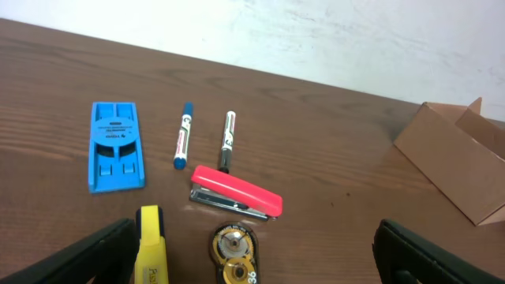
**Suppose the image is cut in two down the middle and only the left piece is saved. Is the blue case @ 116,160 in the saved piece?**
yes

**If x were measured rightward from the left edge, which of the blue case @ 116,160 and the image centre would have the higher x, the centre or the object?**
the centre

